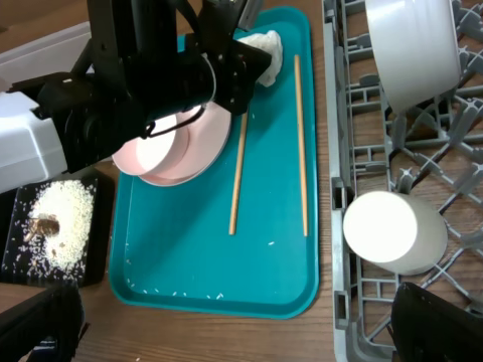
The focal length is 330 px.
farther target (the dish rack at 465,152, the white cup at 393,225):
The dish rack
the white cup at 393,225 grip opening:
5.9 centimetres
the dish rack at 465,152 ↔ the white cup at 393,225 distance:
14.8 centimetres
